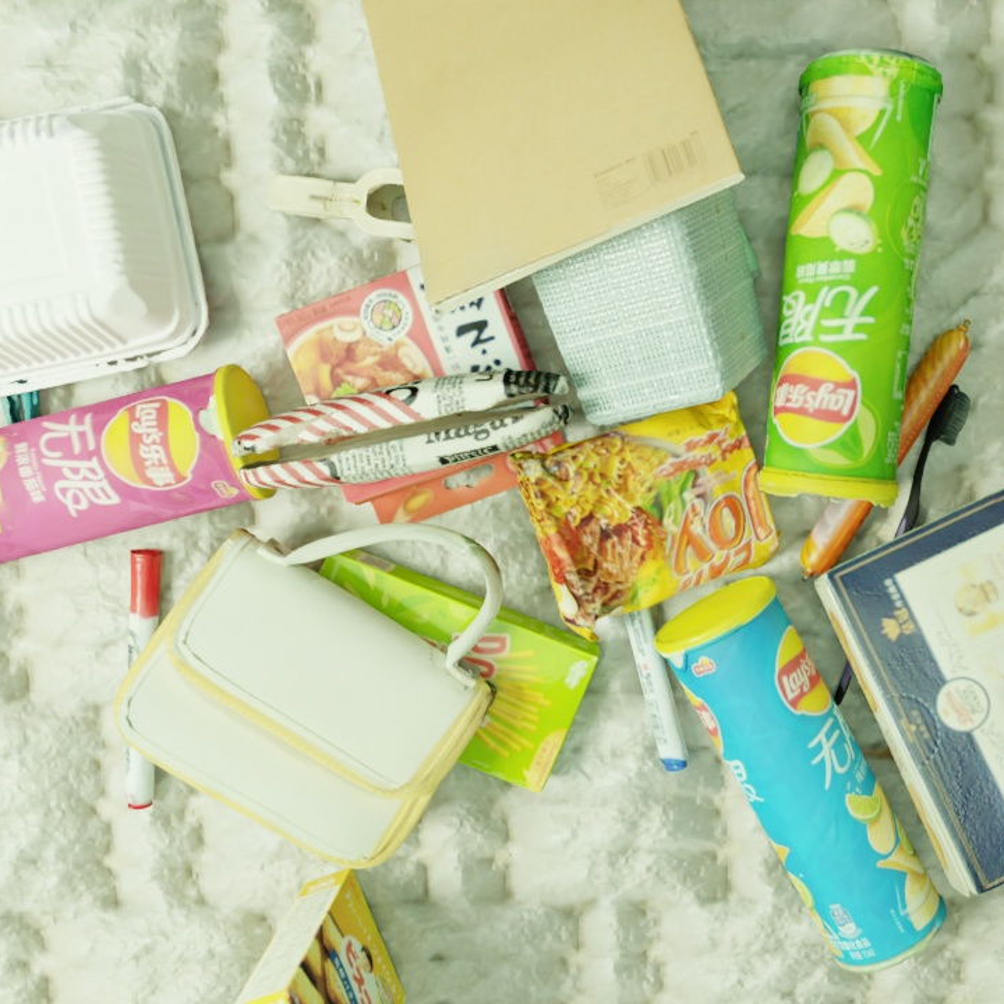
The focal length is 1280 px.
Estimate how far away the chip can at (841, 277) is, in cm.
64.2
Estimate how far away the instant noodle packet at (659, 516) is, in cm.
66.8
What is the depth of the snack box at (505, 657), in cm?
69.8
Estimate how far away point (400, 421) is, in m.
0.583
